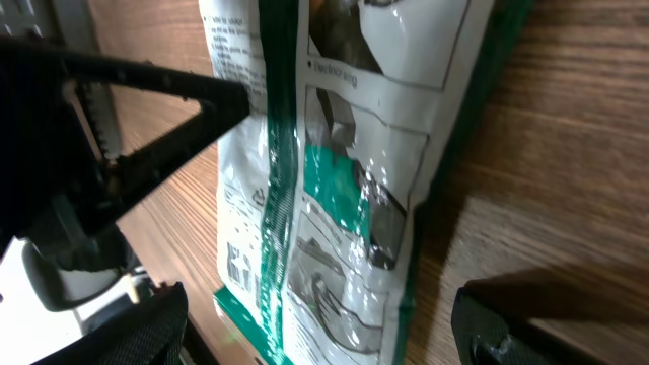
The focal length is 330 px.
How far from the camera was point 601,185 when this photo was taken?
2.50 inches

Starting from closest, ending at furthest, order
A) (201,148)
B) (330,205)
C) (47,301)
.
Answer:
1. (330,205)
2. (201,148)
3. (47,301)

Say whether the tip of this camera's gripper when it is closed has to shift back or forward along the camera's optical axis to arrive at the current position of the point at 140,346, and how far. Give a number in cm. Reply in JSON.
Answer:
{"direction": "back", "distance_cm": 2.4}

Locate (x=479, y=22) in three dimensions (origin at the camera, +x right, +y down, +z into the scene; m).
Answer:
(0.030, -0.030, 0.062)

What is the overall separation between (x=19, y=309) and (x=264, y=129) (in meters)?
2.814

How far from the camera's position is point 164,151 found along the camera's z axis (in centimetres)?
12.9

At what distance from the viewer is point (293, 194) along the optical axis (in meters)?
0.126

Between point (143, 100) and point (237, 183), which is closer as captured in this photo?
point (237, 183)

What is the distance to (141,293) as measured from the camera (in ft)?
7.083

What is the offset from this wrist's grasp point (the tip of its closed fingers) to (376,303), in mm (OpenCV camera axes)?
(18, 4, 9)

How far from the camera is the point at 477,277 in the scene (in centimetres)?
9.0

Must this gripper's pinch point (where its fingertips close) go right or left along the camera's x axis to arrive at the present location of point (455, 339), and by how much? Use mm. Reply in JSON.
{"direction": "right", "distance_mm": 39}

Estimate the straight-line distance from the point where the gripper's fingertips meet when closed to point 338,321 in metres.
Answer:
0.033

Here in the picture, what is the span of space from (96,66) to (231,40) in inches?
1.96

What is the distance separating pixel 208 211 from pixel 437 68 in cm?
20.8

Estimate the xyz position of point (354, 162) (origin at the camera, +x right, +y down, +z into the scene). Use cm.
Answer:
(0.9, -0.5, 9.2)

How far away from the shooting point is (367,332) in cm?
11.2

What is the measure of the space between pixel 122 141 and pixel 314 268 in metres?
0.373

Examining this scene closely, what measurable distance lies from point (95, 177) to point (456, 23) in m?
0.118

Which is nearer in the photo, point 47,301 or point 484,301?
point 484,301

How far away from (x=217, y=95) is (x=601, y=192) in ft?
0.416

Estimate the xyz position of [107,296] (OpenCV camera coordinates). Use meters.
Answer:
(-1.519, 0.819, 2.319)

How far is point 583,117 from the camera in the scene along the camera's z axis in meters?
0.063

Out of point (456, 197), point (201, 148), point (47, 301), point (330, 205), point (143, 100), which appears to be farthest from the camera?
point (47, 301)

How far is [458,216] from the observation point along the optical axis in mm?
89

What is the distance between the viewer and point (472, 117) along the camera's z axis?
75mm

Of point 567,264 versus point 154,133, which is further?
point 154,133
